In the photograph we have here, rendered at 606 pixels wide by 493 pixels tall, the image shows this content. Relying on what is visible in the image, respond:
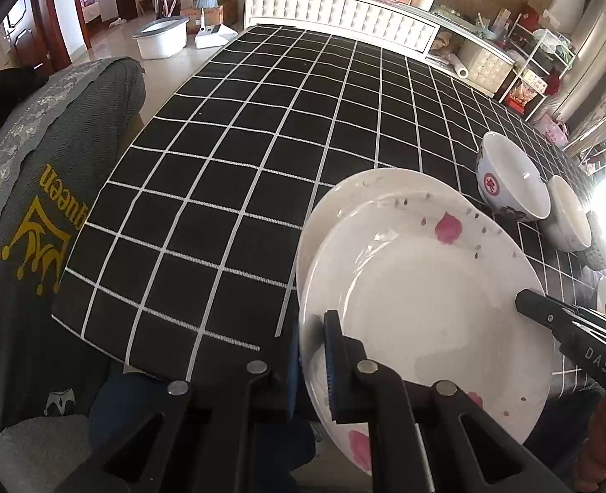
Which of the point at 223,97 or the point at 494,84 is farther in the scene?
the point at 494,84

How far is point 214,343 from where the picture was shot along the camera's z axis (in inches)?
6.11

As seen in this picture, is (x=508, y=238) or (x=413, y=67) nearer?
(x=508, y=238)

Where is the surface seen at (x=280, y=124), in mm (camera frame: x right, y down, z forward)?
(-24, -125, 243)

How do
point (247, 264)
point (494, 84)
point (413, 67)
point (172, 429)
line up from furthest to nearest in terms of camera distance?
point (494, 84)
point (413, 67)
point (247, 264)
point (172, 429)

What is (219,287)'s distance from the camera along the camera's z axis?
17.1cm

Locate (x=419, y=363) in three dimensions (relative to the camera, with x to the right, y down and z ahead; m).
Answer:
(0.073, 0.074, 0.138)

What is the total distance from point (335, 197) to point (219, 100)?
0.205m

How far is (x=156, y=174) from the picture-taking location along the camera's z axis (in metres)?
0.202

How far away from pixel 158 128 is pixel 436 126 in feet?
1.124

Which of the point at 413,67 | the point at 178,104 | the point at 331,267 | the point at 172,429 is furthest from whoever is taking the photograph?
the point at 413,67

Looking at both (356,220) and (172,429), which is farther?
(356,220)

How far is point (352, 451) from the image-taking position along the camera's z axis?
0.085 m

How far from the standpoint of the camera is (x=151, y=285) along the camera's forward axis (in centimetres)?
16.4

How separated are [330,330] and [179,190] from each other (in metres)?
0.173

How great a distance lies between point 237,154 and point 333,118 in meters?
0.115

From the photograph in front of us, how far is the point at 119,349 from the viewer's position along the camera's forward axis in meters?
0.140

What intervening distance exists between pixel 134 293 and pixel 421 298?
0.667 feet

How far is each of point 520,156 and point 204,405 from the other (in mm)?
375

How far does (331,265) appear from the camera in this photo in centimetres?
13.6

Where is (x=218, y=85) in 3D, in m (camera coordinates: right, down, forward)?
(-0.109, -0.202, 0.265)

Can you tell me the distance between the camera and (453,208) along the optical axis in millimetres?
158

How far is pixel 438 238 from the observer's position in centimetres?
16.7
